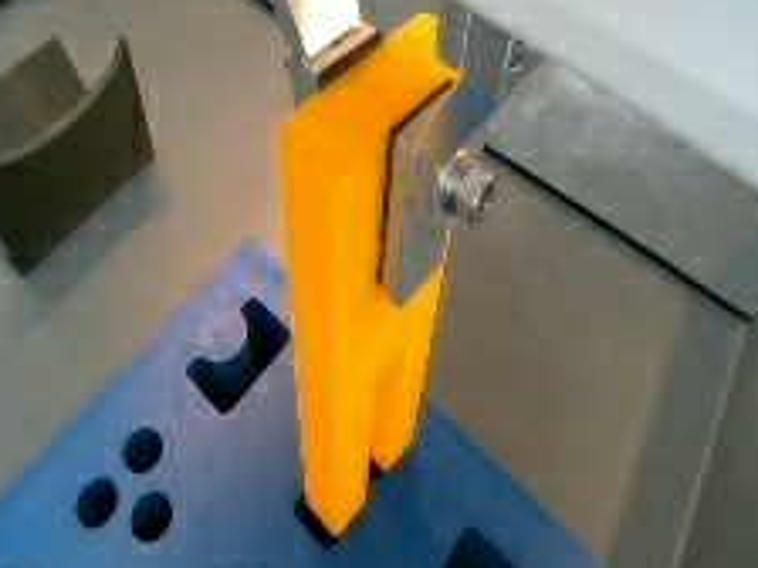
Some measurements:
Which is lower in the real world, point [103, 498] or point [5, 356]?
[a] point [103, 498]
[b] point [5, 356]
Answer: b
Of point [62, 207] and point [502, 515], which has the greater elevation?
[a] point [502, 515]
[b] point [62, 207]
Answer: a
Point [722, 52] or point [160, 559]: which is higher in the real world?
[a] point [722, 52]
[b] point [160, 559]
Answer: a
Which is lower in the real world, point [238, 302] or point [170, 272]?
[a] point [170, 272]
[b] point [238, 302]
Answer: a
